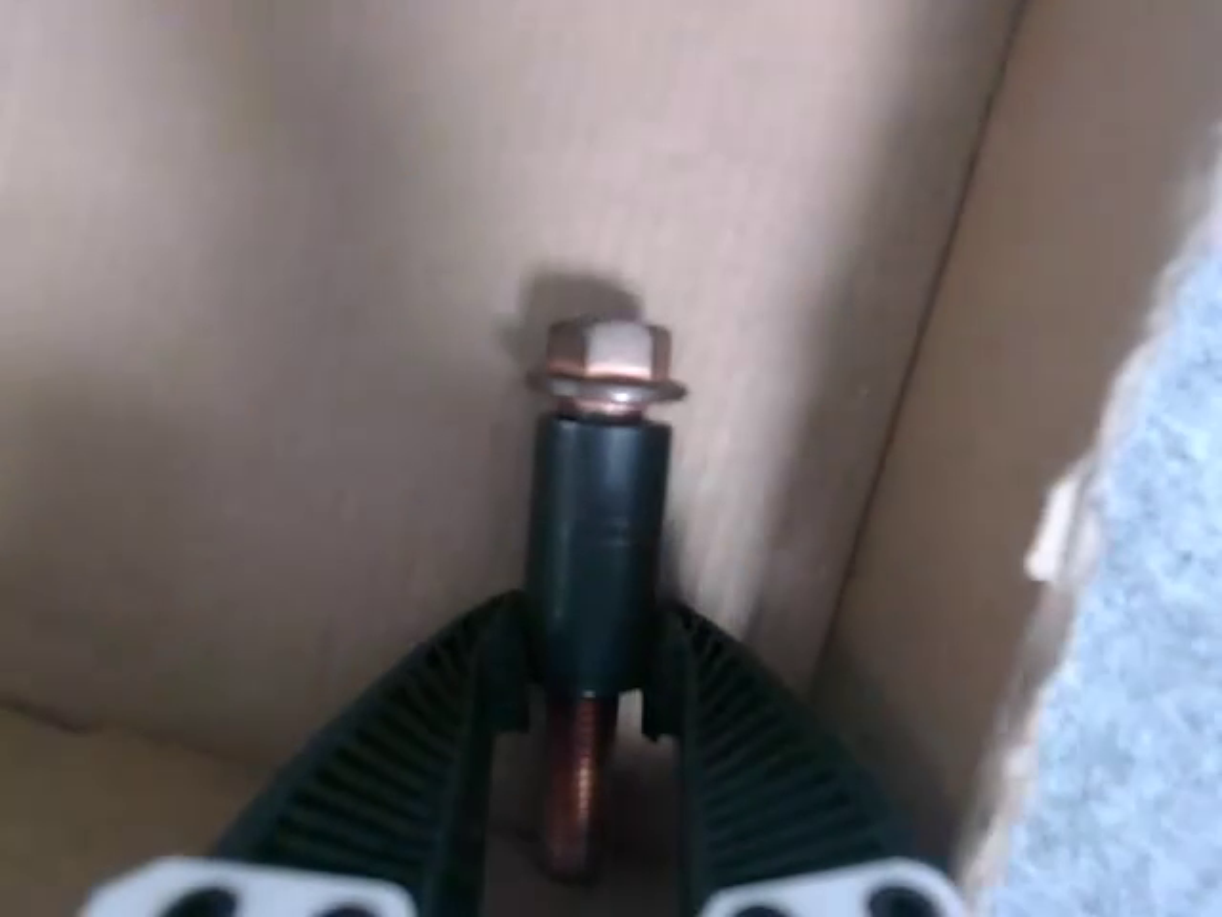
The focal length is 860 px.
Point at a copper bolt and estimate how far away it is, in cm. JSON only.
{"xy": [579, 725], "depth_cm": 11.6}
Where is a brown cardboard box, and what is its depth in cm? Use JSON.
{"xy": [298, 228], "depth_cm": 13.0}
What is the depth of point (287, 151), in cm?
13.1
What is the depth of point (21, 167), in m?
0.13
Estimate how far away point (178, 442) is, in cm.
12.7
